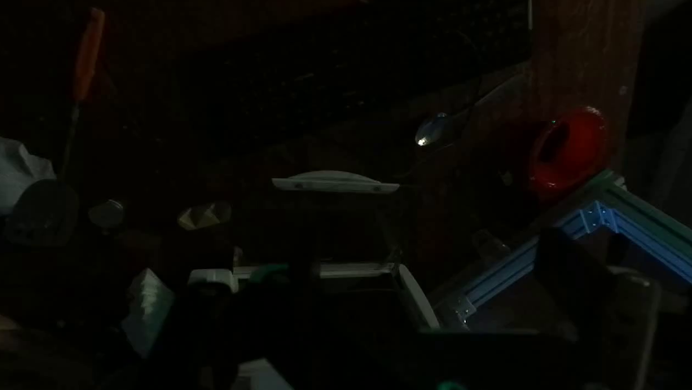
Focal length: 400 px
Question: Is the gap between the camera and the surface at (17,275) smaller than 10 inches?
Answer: no

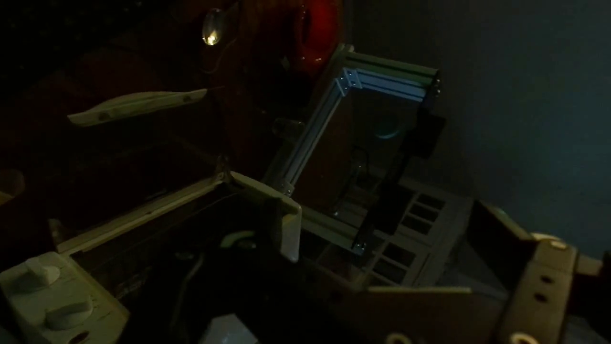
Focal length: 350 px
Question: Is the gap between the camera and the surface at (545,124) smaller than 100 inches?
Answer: yes

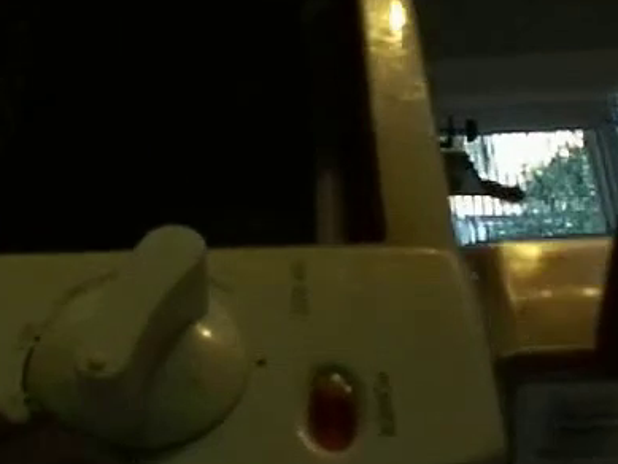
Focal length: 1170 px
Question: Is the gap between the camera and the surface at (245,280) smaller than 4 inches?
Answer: no

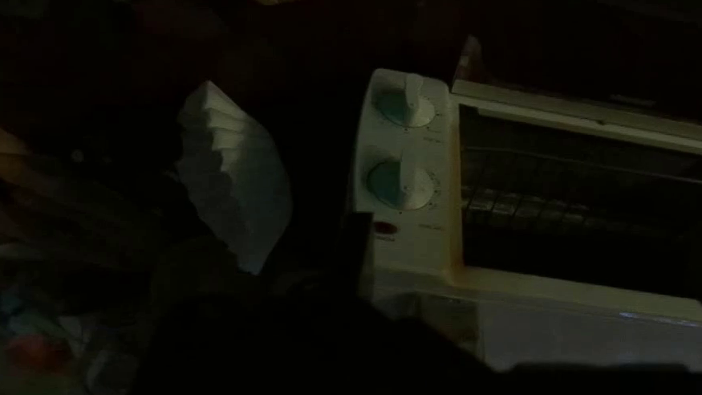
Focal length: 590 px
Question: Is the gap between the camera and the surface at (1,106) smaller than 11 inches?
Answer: no

